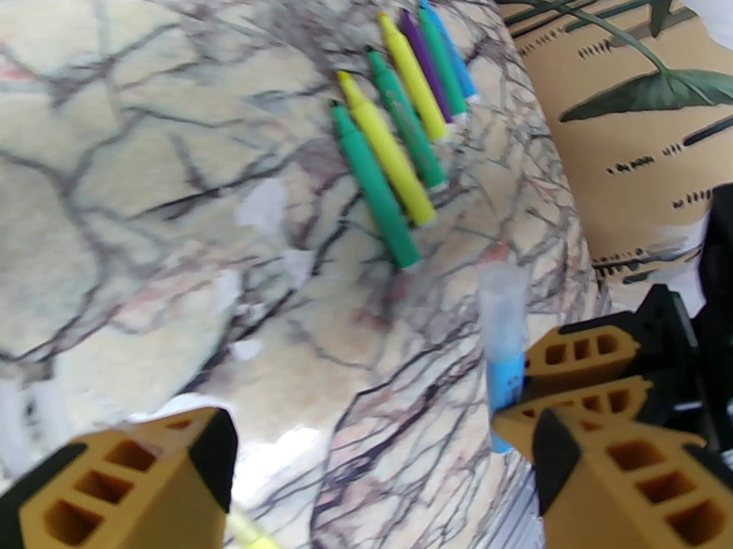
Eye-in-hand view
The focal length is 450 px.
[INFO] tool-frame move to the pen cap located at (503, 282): right: 4 cm, up: 0 cm, forward: 4 cm
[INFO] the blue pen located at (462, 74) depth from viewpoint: 41 cm
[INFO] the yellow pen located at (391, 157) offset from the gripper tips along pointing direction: 22 cm
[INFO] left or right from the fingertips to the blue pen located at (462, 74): right
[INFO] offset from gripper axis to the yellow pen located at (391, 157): right: 2 cm, down: 2 cm
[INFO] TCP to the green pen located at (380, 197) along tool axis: 19 cm
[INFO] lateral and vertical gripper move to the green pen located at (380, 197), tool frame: right: 1 cm, down: 4 cm
